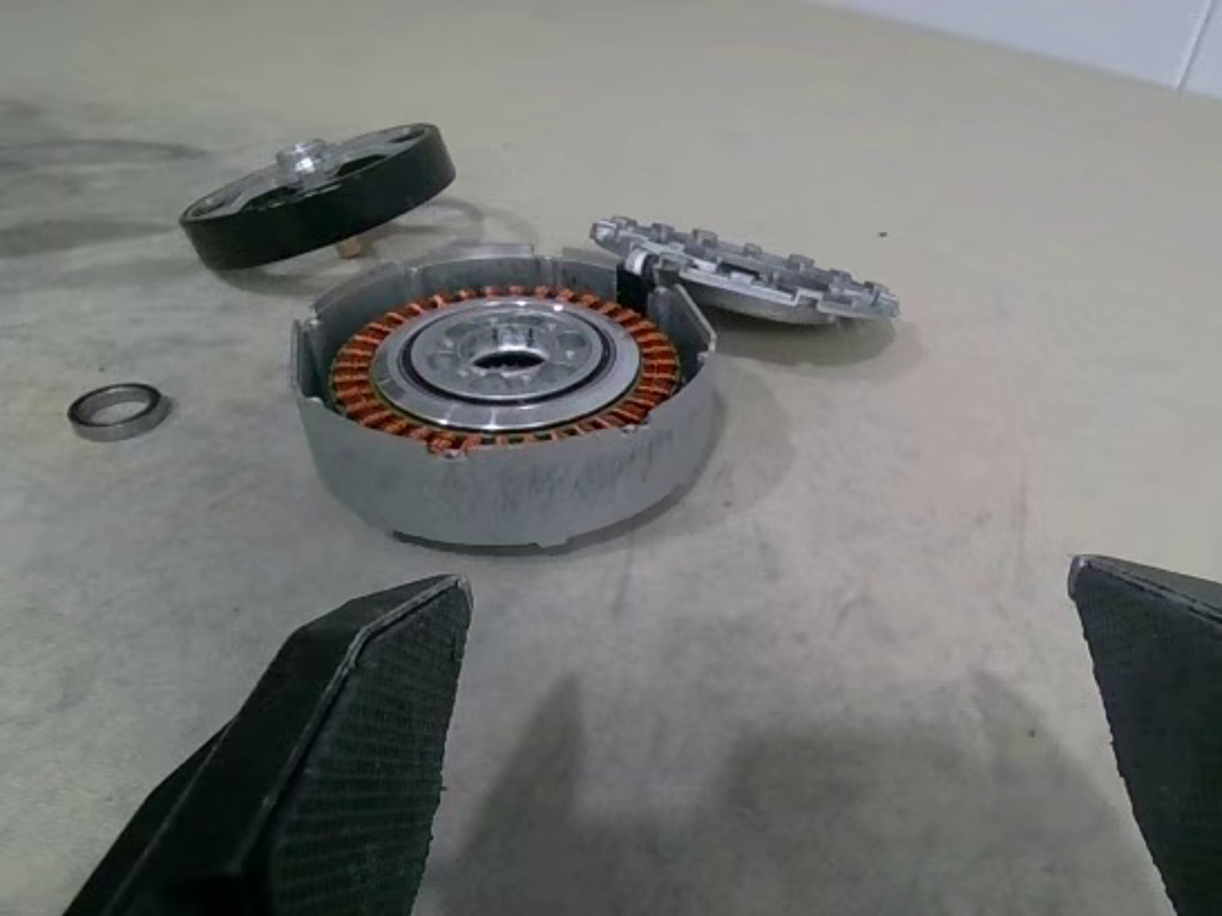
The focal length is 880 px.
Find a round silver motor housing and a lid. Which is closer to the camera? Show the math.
Round silver motor housing: at (564, 490), depth ~ 16.7 cm
Lid: at (733, 278), depth ~ 21.7 cm
Depths: 16.7 < 21.7
Answer: round silver motor housing
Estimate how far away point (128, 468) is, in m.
0.188
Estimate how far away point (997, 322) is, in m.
0.260
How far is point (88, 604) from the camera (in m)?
0.157
